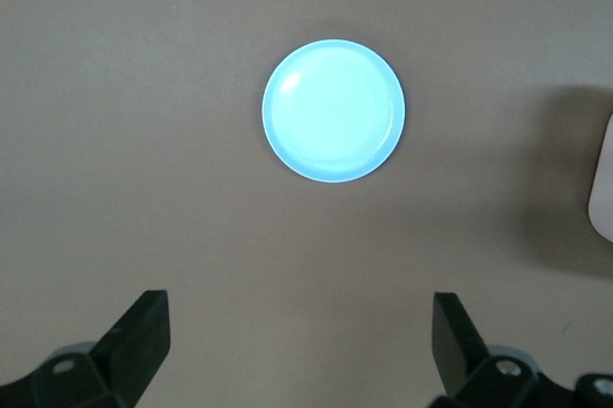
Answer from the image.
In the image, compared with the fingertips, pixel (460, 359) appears lower.
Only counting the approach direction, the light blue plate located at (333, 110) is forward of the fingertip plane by 44.1 cm.
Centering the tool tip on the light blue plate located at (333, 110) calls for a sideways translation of 1.6 cm right.
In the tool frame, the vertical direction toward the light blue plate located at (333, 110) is up.
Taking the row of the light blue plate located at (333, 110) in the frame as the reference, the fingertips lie below it.
